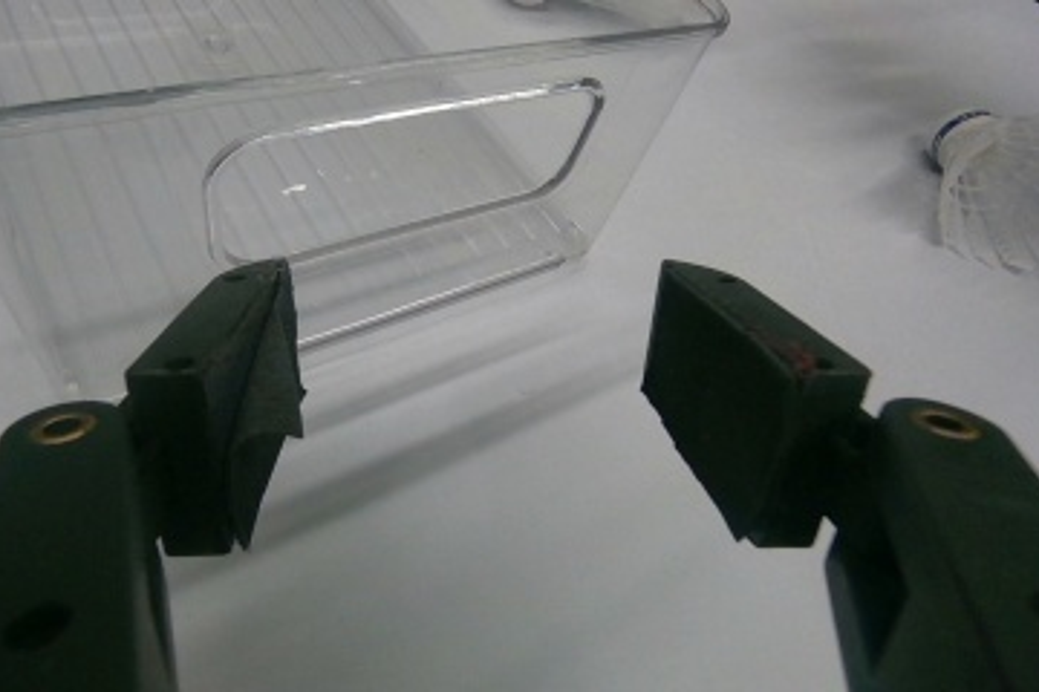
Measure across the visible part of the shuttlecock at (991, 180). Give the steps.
Physical span ≈ 6.6 cm
Endpoints: (991, 113), (991, 266)
Span in pixels = 266 − 113 = 153 px
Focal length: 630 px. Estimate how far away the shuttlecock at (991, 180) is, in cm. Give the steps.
Distance = focal length × physical span ÷ span in pixels = 630 × 6.6 ÷ 153 = 27.2 cm
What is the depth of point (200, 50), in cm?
21.8
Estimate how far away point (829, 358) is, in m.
0.079
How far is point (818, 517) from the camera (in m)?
0.083
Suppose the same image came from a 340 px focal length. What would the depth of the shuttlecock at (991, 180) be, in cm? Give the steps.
Distance = focal length × physical span ÷ span in pixels = 340 × 6.6 ÷ 153 = 14.7 cm
